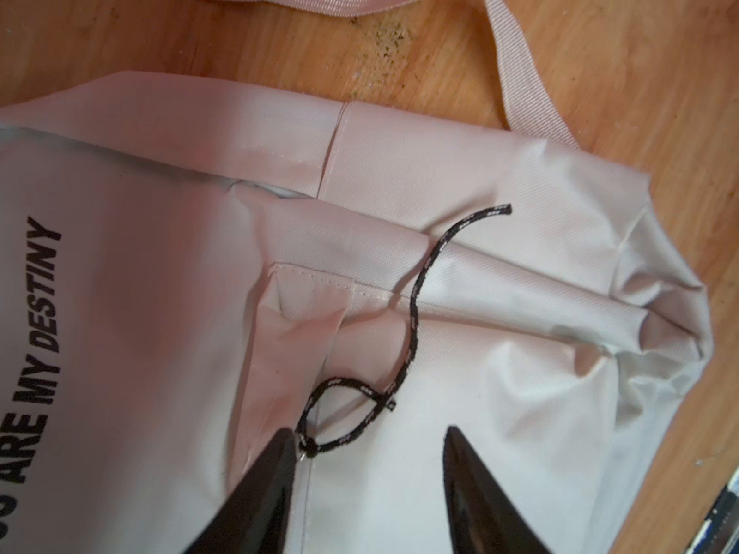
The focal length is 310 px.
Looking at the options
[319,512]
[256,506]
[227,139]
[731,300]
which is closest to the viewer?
[256,506]

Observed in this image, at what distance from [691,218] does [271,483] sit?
0.763 ft

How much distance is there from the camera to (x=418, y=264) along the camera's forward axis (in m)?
0.144

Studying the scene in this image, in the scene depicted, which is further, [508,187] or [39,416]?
[39,416]

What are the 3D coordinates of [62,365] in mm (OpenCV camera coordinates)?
(-169, 46, 171)

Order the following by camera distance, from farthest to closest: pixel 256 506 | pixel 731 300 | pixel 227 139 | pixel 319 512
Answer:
pixel 731 300
pixel 227 139
pixel 319 512
pixel 256 506

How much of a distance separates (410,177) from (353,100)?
0.049 meters

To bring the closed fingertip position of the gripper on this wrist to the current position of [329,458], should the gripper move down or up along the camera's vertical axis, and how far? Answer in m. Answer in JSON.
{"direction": "down", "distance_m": 0.022}

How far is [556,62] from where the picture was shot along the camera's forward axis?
0.164m

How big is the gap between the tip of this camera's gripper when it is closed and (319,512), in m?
0.058

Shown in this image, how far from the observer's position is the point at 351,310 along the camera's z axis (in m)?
0.143

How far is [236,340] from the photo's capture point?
0.159m

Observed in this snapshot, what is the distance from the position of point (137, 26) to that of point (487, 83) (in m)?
0.202

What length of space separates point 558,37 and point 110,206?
24.6 cm

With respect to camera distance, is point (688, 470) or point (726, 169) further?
point (688, 470)

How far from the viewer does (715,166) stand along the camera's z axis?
0.166 m

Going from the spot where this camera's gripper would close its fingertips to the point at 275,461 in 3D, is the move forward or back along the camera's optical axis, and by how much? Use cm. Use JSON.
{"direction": "back", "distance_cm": 1.7}

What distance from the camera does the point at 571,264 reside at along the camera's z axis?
0.144 m

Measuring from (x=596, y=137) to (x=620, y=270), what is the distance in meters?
0.073

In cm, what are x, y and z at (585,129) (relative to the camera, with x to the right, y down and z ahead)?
(11.7, -7.5, 16.8)

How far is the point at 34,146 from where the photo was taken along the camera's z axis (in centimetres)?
15.0

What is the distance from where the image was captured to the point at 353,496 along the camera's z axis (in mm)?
130

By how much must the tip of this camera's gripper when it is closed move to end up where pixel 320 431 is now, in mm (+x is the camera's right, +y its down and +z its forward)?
(-18, 12, 34)

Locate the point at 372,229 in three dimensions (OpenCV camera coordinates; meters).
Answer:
(0.001, -0.021, 0.147)

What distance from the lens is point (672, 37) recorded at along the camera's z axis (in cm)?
16.0

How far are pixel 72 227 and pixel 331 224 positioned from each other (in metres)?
0.131

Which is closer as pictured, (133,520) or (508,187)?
(508,187)
